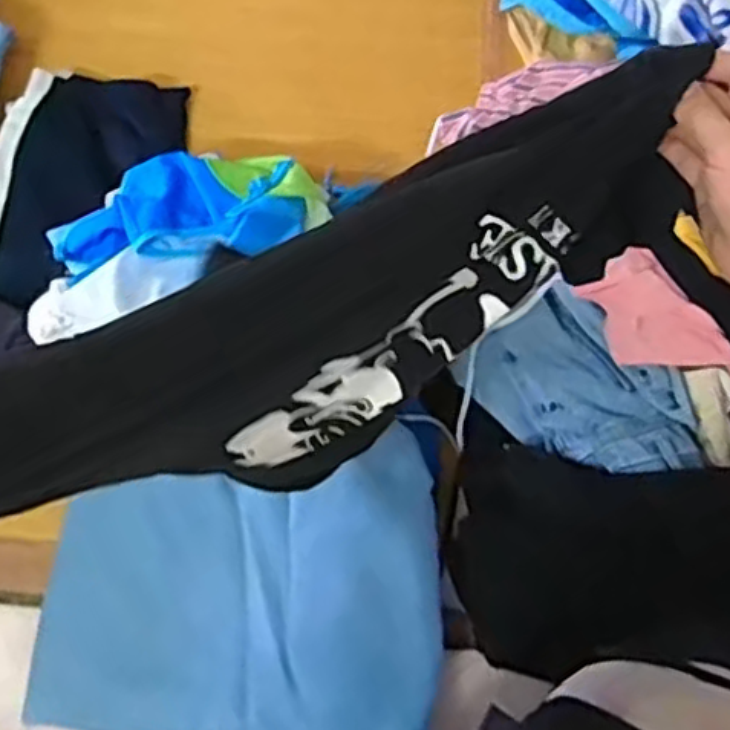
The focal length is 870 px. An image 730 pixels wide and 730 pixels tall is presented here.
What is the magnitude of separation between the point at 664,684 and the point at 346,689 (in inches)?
12.16

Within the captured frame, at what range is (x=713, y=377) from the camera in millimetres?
683

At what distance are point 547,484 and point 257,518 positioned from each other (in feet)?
0.797

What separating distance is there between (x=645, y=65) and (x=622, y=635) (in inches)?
19.18

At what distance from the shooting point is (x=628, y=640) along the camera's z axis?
0.758 m

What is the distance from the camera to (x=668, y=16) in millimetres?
850

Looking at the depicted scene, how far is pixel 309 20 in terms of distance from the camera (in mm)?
991

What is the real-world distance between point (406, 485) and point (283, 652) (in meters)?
0.154

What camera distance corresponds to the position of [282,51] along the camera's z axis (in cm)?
97.4

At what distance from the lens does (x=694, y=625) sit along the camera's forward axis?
728mm

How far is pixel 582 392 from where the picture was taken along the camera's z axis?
72.2 cm

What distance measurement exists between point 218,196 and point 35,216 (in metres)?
0.220

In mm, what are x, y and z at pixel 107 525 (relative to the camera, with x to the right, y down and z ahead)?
(-219, 128, 796)

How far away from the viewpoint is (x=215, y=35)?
38.69 inches

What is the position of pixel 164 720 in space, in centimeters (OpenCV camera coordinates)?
(-15.2, 25.8, 74.4)

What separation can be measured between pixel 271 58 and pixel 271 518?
0.522 m

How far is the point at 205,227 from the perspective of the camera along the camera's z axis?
2.654 feet

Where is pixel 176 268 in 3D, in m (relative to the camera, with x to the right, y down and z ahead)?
(-0.170, -0.091, 0.789)
